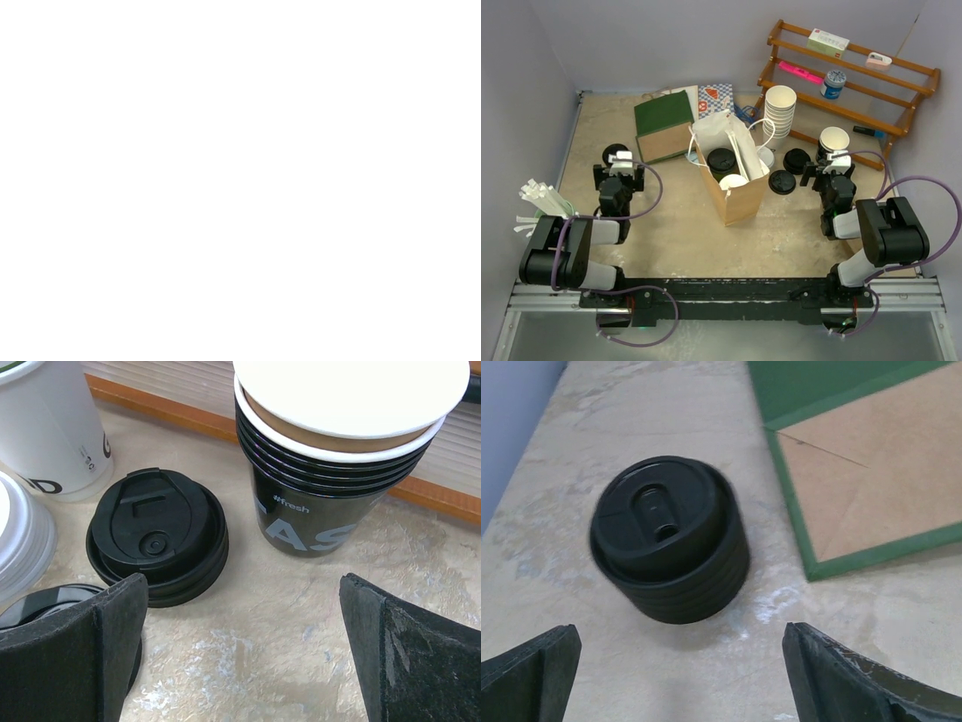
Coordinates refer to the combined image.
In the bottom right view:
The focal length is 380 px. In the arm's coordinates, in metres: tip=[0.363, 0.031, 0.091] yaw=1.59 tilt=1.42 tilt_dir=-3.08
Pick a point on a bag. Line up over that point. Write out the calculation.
Bag: at (918, 471)
Going straight down, the gripper lands at: (719, 686)
Error right in the picture ≈ 0.125 m
Error up in the picture ≈ 0.101 m
Picture right, in the arm's axes = (cos(yaw), sin(yaw)) = (cos(1.59), sin(1.59)) = (-0.019, 1.000)
Picture up, in the arm's axes = (-sin(yaw), cos(yaw)) = (-1.000, -0.019)
Move = error right · picture right + error up · picture up = 0.125 · (-0.019, 1.000) + 0.101 · (-1.000, -0.019) = (-0.103, 0.123) m
Target = tip + move = (0.363, 0.031) + (-0.103, 0.123) = (0.260, 0.154) m
Length of the move = √((-0.103)² + 0.123²) = 0.160 m
Already lined up (within 0.02 m)? 0.160 ≥ 0.02, so no
